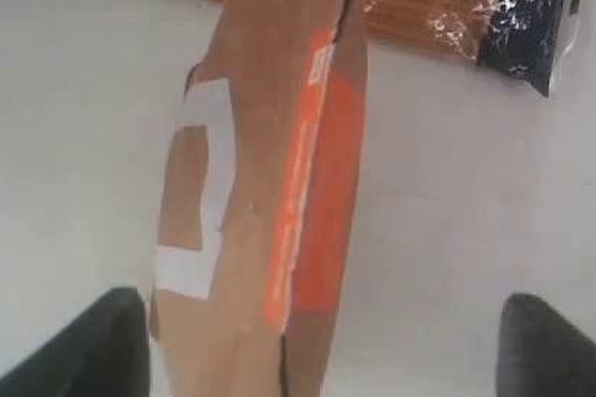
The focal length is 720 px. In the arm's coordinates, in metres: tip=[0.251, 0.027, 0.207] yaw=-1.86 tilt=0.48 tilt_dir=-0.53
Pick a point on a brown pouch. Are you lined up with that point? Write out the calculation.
Brown pouch: at (263, 155)
Going straight down, the gripper lands at: (291, 311)
Gap right in the image ≈ -0.006 m
Gap up in the image ≈ 0.039 m
Image right, in the arm's axes = (cos(yaw), sin(yaw)) = (cos(-1.86), sin(-1.86)) = (-0.285, -0.958)
Image up, in the arm's axes = (-sin(yaw), cos(yaw)) = (0.958, -0.285)
Move = gap right × image right + gap up × image up = -0.006 × (-0.285, -0.958) + 0.039 × (0.958, -0.285) = (0.039, -0.005) m
Goal = tip + move = (0.251, 0.027) + (0.039, -0.005) = (0.290, 0.022) m
Distance to move = √(0.039² + (-0.005)²) = 0.039 m
Lined up (within 0.02 m)? 0.039 ≥ 0.02, so no
